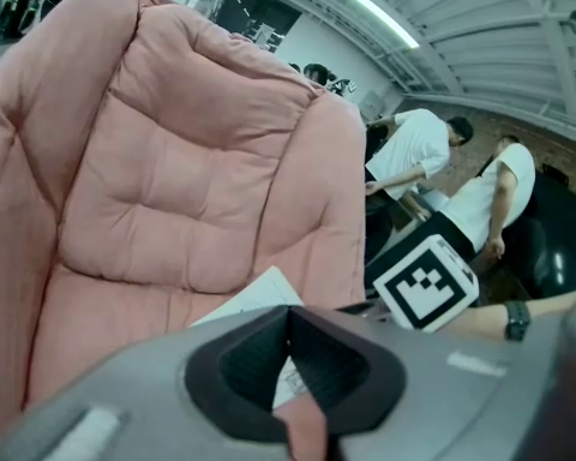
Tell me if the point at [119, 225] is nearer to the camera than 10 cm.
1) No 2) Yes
1
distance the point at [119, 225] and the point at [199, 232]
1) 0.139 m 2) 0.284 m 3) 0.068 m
1
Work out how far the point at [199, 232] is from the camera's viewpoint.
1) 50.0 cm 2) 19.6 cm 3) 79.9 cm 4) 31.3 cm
4
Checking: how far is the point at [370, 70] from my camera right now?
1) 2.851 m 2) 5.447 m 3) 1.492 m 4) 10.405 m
1
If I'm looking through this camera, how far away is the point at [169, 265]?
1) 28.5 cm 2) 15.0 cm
1
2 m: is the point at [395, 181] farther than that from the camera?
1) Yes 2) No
2
